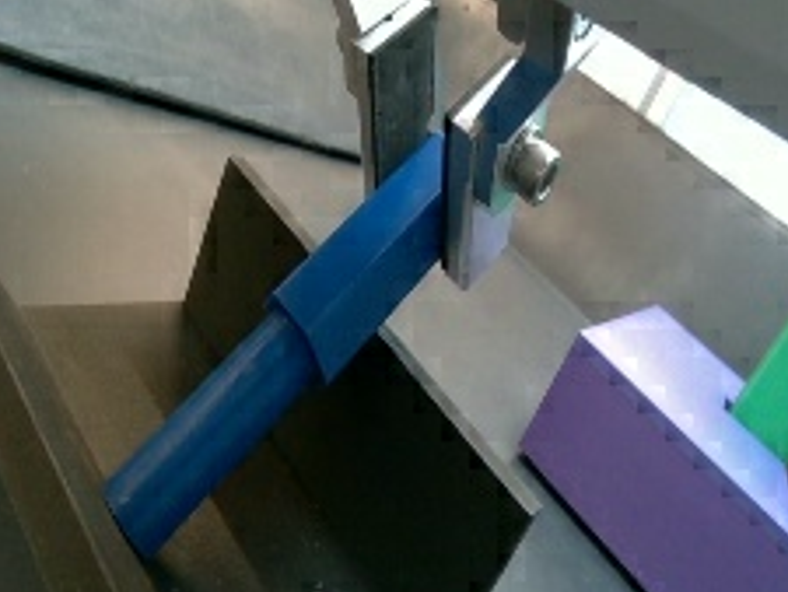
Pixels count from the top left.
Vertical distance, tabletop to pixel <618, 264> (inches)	2
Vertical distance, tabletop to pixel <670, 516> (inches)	1
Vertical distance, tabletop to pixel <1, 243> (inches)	0
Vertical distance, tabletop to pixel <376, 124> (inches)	3
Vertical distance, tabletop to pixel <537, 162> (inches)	4
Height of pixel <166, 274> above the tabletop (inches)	0
